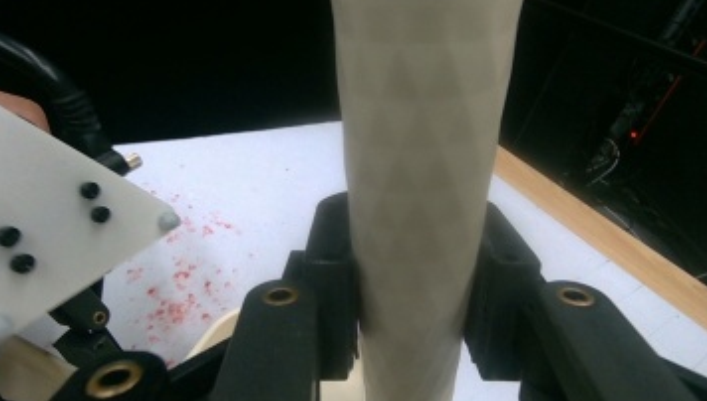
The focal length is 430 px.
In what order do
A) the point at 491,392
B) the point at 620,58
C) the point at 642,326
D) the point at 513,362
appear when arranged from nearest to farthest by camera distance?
the point at 513,362, the point at 491,392, the point at 642,326, the point at 620,58

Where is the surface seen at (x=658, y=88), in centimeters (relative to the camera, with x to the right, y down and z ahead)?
(112.9, -41.6, 156.3)

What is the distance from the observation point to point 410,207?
6.6 centimetres

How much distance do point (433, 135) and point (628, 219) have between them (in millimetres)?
1983

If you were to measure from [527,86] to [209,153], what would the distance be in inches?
44.51

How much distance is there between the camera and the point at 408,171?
6.3 cm

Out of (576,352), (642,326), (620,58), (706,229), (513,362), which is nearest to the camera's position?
(576,352)

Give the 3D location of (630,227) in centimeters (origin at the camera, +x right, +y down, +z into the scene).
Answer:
(110.5, 10.7, 167.1)

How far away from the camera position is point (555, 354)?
0.202ft

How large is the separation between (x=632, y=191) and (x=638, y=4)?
2.656ft

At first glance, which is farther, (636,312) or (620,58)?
(620,58)

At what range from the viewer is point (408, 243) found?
0.229 ft

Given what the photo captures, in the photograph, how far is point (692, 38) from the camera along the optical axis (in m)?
1.49

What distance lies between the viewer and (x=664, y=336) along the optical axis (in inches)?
11.48

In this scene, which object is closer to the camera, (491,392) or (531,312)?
(531,312)

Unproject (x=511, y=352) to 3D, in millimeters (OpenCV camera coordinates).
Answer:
(30, 29, 79)

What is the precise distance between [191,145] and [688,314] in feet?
1.45

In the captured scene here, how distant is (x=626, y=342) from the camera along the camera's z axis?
5.8 centimetres

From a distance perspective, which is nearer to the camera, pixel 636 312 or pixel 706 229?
pixel 636 312

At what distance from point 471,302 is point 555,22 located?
1273mm

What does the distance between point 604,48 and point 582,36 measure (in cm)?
9.5

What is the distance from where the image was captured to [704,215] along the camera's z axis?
4.683ft

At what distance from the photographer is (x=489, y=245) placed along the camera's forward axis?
8.0cm
